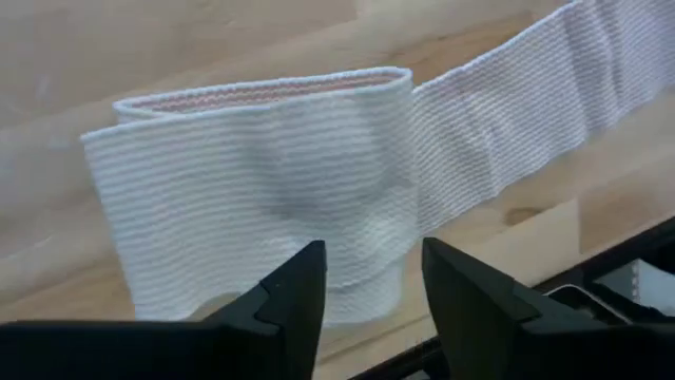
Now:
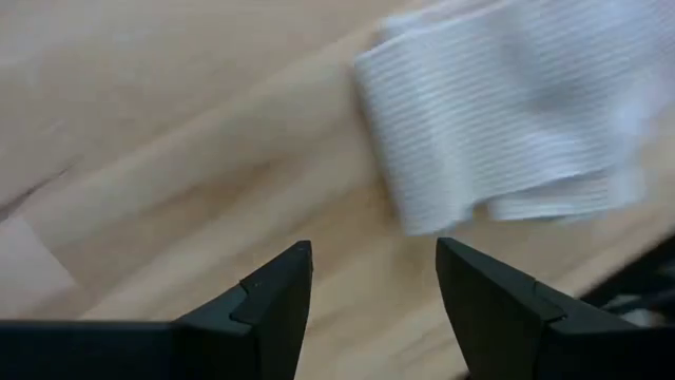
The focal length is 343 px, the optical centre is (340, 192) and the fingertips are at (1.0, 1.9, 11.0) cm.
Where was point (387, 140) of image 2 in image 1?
[121, 225]
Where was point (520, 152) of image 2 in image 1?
[272, 255]
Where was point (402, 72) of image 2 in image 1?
[138, 157]
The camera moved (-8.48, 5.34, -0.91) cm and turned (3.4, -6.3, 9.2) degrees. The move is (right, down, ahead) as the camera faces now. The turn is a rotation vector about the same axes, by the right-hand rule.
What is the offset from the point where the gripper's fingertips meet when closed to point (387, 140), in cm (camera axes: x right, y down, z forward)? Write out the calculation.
Match in image 1: (121, 225)
Lens distortion: small
With the camera's turn undone = (121, 225) rotated by (-3.4, 6.3, -9.2) degrees = (178, 273)
Shift in x = 178 - 387 = -209 px
Pixels from centre = 178 - 340 = -162 px
Depth = (focal length * move right - pixels from centre * move ahead) / shift = (343 * (-8.48) - (-162) * (-0.91)) / (-209) = (-2908.64 - 147.42) / (-209) = -3056.06 / (-209) = 14.6 cm
Right of the camera = (x - centre x) * depth / focal length = (387 - 340) * 14.6 / 343 = 2.0 cm
Down from the camera = (y - centre y) * depth / focal length = (140 - 192) * 14.6 / 343 = -2.2 cm
Offset = (right, down, depth) - fingertips = (2.0, -2.2, 14.6) - (1.0, 1.9, 11.0) = (1.0, -4.1, 3.6) cm
Between the fingers? no
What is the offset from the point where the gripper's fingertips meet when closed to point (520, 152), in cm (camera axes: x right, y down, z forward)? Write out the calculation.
Match in image 1: (272, 255)
Lens distortion: small
With the camera's turn undone = (272, 255) rotated by (-3.4, 6.3, -9.2) degrees = (322, 282)
Shift in x = 322 - 520 = -198 px
Pixels from centre = 322 - 340 = -18 px
Depth = (focal length * move right - pixels from centre * move ahead) / shift = (343 * (-8.48) - (-18) * (-0.91)) / (-198) = (-2908.64 - 16.38) / (-198) = -2925.02 / (-198) = 14.8 cm
Right of the camera ≈ 7.9 cm
Down from the camera ≈ -1.8 cm
Offset = (right, down, depth) - fingertips = (7.9, -1.8, 14.8) - (1.0, 1.9, 11.0) = (6.9, -3.7, 3.8) cm
Between the fingers? no
